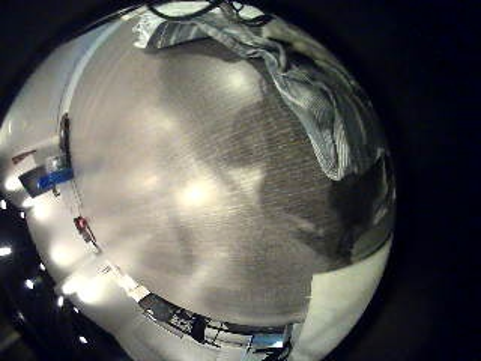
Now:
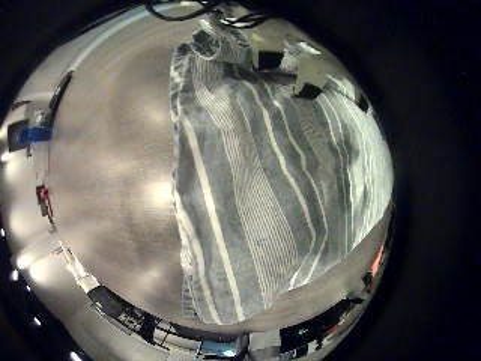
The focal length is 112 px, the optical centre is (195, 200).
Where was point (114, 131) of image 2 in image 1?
[135, 155]
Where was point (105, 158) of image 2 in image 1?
[135, 181]
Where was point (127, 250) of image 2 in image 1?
[174, 257]
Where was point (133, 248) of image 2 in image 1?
[179, 254]
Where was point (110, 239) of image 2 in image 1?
[157, 250]
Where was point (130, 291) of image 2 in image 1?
[182, 294]
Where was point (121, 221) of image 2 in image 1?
[163, 232]
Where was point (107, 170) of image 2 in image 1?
[140, 191]
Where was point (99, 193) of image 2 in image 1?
[139, 212]
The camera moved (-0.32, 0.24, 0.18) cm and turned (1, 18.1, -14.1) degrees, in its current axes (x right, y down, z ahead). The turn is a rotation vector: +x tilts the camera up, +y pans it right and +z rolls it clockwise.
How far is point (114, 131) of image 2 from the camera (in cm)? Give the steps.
In image 1: (135, 155)
Lens distortion: too large to triangulate
Estimated depth ≈ 8.9 cm
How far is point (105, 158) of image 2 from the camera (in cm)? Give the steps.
In image 1: (135, 181)
Lens distortion: too large to triangulate
Estimated depth ≈ 10.0 cm
